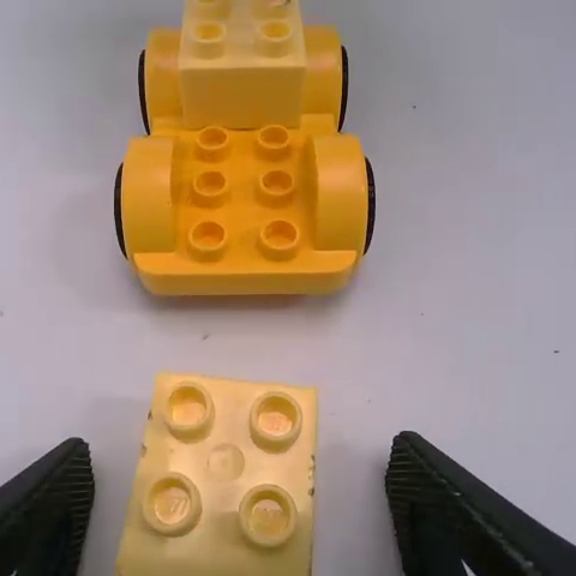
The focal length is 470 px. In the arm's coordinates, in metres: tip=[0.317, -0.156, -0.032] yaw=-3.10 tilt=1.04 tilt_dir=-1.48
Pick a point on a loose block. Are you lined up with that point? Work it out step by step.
Loose block: at (227, 461)
Spot straight below the gripper: (241, 462)
Gap right in the image ≈ -0.001 m
Gap up in the image ≈ -0.003 m
Image right, in the arm's axes = (cos(yaw), sin(yaw)) = (cos(-3.10), sin(-3.10)) = (-0.999, -0.042)
Image up, in the arm's axes = (-sin(yaw), cos(yaw)) = (0.042, -0.999)
Move = gap right · image right + gap up · image up = -0.001 · (-0.999, -0.042) + (-0.003) · (0.042, -0.999) = (0.001, 0.003) m
New position = tip + move = (0.317, -0.156) + (0.001, 0.003) = (0.318, -0.153) m
Distance to move = √(0.001² + 0.003²) = 0.003 m
Lined up (within 0.02 m)? 0.003 < 0.02, so yes
